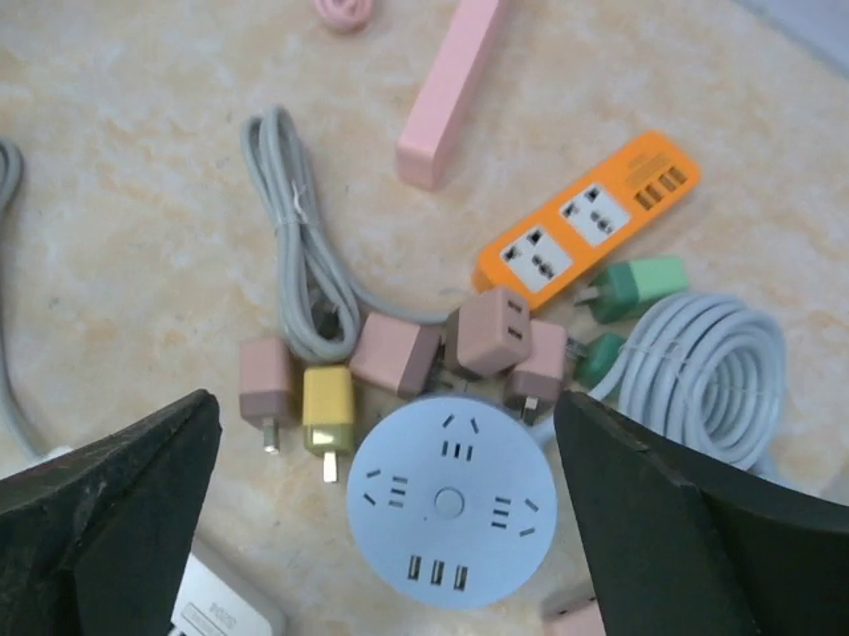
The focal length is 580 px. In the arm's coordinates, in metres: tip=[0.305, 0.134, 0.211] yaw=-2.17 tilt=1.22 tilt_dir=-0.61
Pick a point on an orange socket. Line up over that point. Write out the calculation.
Orange socket: at (556, 244)
Going straight down, the gripper lands at: (391, 466)
Error right in the picture ≈ 0.100 m
Error up in the picture ≈ 0.132 m
Picture right, in the arm's axes = (cos(yaw), sin(yaw)) = (cos(-2.17), sin(-2.17)) = (-0.564, -0.826)
Picture up, in the arm's axes = (-sin(yaw), cos(yaw)) = (0.826, -0.564)
Move = error right * picture right + error up * picture up = 0.100 * (-0.564, -0.826) + 0.132 * (0.826, -0.564) = (0.053, -0.157) m
New position = tip + move = (0.305, 0.134) + (0.053, -0.157) = (0.358, -0.023) m
Distance to move = sqrt(0.053^2 + (-0.157)^2) = 0.166 m
Lined up before moving (within 0.02 m)? 0.166 >= 0.02, so no
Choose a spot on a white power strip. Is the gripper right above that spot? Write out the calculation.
White power strip: at (224, 608)
Going straight down, the gripper lands at: (391, 466)
Error right in the picture ≈ -0.083 m
Error up in the picture ≈ -0.069 m
Picture right, in the arm's axes = (cos(yaw), sin(yaw)) = (cos(-2.17), sin(-2.17)) = (-0.564, -0.826)
Picture up, in the arm's axes = (-sin(yaw), cos(yaw)) = (0.826, -0.564)
Move = error right * picture right + error up * picture up = -0.083 * (-0.564, -0.826) + (-0.069) * (0.826, -0.564) = (-0.010, 0.107) m
New position = tip + move = (0.305, 0.134) + (-0.010, 0.107) = (0.295, 0.241) m
Distance to move = sqrt((-0.010)^2 + 0.107^2) = 0.107 m
Lined up (within 0.02 m)? 0.107 >= 0.02, so no
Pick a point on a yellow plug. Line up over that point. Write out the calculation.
Yellow plug: at (329, 390)
Going straight down, the gripper lands at: (391, 466)
Error right in the picture ≈ -0.033 m
Error up in the picture ≈ 0.041 m
Picture right, in the arm's axes = (cos(yaw), sin(yaw)) = (cos(-2.17), sin(-2.17)) = (-0.564, -0.826)
Picture up, in the arm's axes = (-sin(yaw), cos(yaw)) = (0.826, -0.564)
Move = error right * picture right + error up * picture up = -0.033 * (-0.564, -0.826) + 0.041 * (0.826, -0.564) = (0.052, 0.004) m
New position = tip + move = (0.305, 0.134) + (0.052, 0.004) = (0.357, 0.138) m
Distance to move = sqrt(0.052^2 + 0.004^2) = 0.052 m
Lined up before moving (within 0.02 m)? 0.052 >= 0.02, so no
